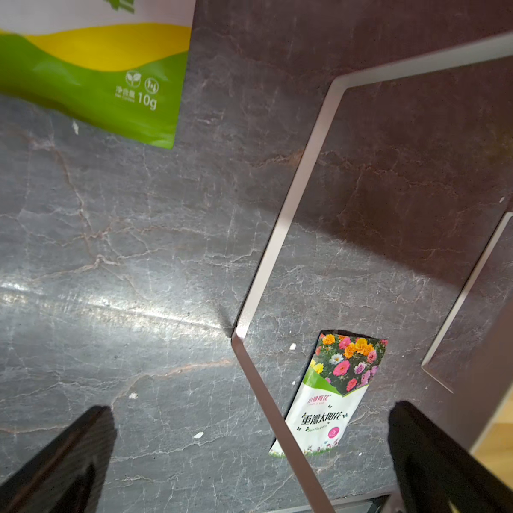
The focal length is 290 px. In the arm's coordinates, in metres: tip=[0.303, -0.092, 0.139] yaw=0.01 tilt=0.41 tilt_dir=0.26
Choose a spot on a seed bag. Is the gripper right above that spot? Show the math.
Seed bag: pixel (345, 360)
Spot straight below the gripper: (180, 266)
Error right in the image ~ 0.159 m
Error up in the image ~ -0.126 m
Image right, in the arm's axes = (cos(yaw), sin(yaw)) = (cos(0.01), sin(0.01)) = (1.000, 0.010)
Image up, in the arm's axes = (-sin(yaw), cos(yaw)) = (-0.010, 1.000)
Move = error right * image right + error up * image up = 0.159 * (1.000, 0.010) + (-0.126) * (-0.010, 1.000) = (0.160, -0.124) m
Target = tip + move = (0.303, -0.092) + (0.160, -0.124) = (0.463, -0.216) m
Length of the move = sqrt(0.160**2 + (-0.124)**2) = 0.202 m
Lined up (within 0.02 m)? 0.202 >= 0.02, so no
